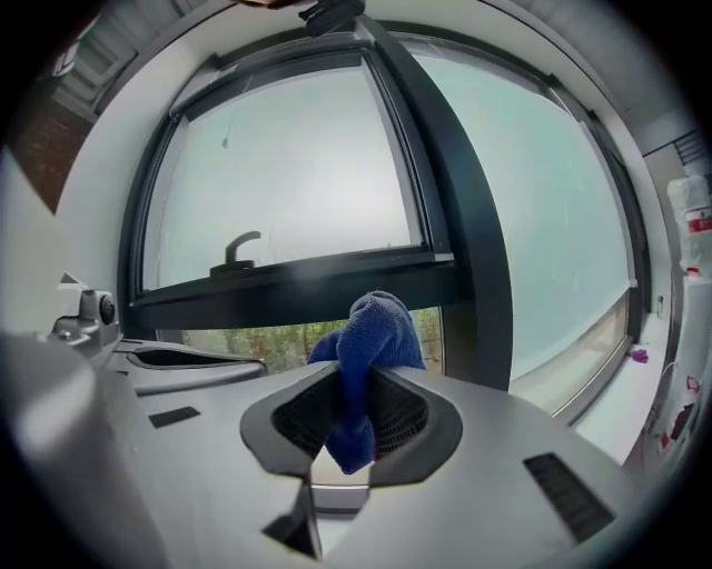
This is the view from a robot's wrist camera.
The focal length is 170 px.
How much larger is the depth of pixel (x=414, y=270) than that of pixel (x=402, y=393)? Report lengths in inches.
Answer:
7.7
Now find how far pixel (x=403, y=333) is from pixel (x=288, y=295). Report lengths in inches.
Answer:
8.7
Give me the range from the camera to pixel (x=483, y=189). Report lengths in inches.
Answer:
8.9
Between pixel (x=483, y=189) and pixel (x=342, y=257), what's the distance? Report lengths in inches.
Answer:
10.7
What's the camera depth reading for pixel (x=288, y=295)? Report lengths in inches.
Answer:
10.6
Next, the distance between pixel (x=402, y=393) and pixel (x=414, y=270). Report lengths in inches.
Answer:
8.6
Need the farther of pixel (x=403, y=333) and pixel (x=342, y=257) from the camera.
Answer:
pixel (x=342, y=257)
